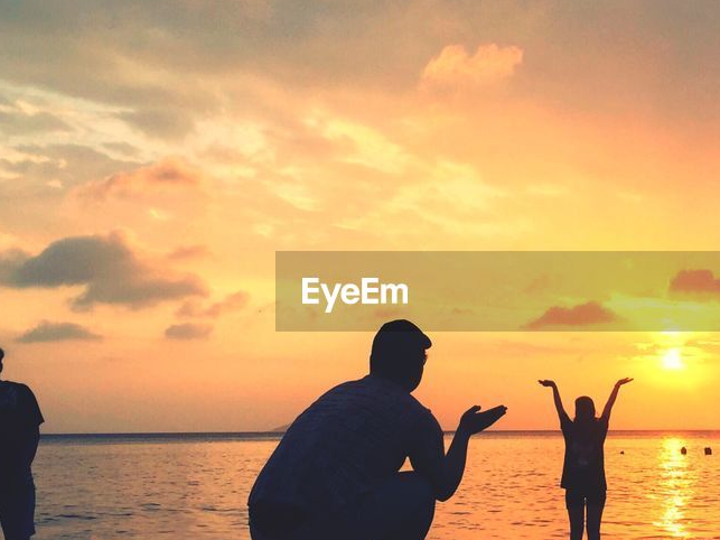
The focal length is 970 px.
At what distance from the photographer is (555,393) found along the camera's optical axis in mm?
11825

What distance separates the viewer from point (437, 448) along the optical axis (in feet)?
20.9

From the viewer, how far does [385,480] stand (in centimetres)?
632

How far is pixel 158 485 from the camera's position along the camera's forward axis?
4395 centimetres

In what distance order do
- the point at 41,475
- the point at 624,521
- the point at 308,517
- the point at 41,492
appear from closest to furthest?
the point at 308,517 → the point at 624,521 → the point at 41,492 → the point at 41,475

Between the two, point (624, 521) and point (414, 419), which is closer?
point (414, 419)

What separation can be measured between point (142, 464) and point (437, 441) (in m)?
73.1

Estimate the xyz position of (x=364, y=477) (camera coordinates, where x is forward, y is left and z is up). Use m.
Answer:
(6.22, -0.04, -1.34)

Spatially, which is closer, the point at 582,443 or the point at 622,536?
the point at 582,443

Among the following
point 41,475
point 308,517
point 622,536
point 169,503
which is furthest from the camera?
point 41,475

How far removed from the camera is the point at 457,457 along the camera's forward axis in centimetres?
641

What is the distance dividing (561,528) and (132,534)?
9326 millimetres

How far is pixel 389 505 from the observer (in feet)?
20.5

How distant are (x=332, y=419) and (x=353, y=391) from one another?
27 centimetres

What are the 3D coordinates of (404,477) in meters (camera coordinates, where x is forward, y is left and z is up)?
(6.39, -0.30, -1.38)

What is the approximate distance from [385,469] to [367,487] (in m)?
0.18

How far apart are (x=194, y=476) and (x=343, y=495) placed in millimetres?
48330

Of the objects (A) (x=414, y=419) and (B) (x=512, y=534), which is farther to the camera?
(B) (x=512, y=534)

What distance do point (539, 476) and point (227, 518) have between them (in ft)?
81.2

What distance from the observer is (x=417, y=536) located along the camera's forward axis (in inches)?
252

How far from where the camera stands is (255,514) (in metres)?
6.34

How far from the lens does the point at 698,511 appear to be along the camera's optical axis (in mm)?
25243

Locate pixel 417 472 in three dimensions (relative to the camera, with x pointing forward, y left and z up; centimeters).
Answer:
(643, -39, -135)
